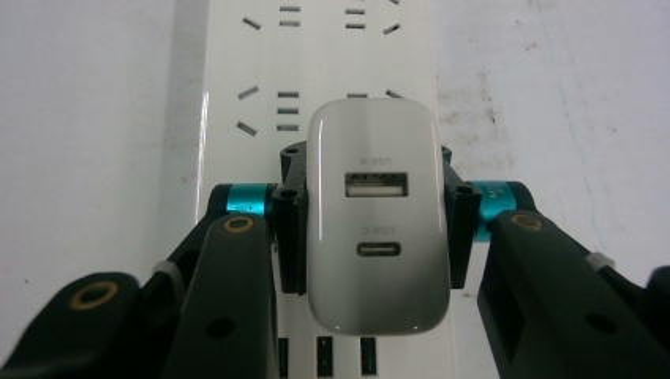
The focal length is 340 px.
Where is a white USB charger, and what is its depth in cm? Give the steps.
Pixel: (378, 220)
Opposite edges: (378, 98), (378, 335)
Size in the image = 335 - 98 = 237 px
Real size ≈ 6.0 cm
Distance = focal length × real size / size in the image = 340 × 6.0 / 237 = 8.6 cm
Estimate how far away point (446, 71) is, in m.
0.165
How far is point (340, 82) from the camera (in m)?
0.127
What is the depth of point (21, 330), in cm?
12.8
